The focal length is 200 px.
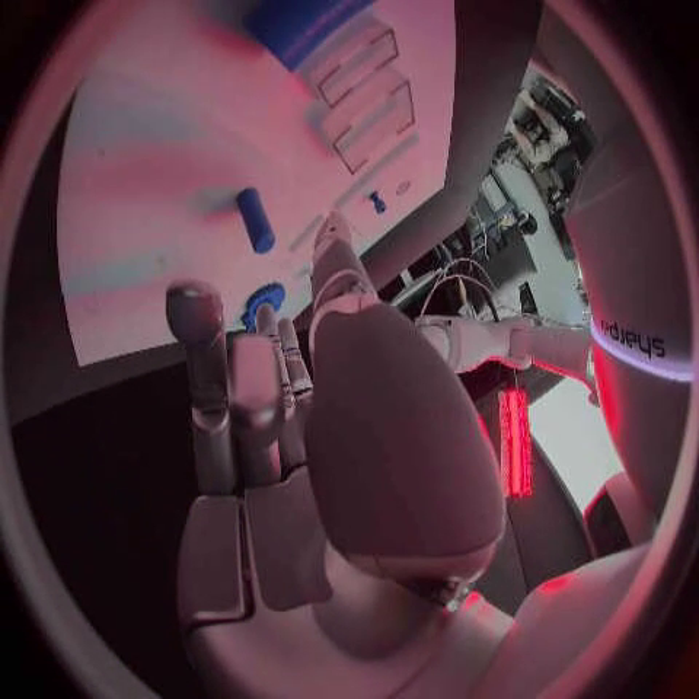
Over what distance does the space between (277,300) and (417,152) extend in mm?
243

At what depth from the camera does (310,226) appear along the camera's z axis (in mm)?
203

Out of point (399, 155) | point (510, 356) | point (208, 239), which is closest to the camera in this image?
point (208, 239)

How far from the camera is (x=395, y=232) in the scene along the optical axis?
1.164ft

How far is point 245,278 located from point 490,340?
0.513 metres

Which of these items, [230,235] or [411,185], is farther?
[411,185]

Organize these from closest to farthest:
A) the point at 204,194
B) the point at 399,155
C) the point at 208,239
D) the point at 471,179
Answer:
the point at 204,194, the point at 208,239, the point at 399,155, the point at 471,179

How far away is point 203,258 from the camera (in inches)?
5.40

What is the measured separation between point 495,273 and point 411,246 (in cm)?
122.2

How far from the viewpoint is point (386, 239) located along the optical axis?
0.363m

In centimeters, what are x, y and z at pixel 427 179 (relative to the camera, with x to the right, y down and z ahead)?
(12.1, -20.0, 23.5)

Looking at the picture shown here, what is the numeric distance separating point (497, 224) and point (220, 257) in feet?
5.632

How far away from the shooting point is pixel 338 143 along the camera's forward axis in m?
0.109

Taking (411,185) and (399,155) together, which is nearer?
(399,155)

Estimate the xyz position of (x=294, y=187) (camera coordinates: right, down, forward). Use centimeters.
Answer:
(-4.3, -11.1, 14.3)

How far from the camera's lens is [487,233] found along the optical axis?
45.63 inches

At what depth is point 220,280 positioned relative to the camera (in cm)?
17.8

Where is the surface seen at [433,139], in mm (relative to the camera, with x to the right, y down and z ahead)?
(102, -195, 164)

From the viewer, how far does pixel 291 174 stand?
0.130 m

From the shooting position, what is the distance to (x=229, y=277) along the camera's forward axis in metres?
0.184

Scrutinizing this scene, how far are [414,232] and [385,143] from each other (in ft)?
0.969
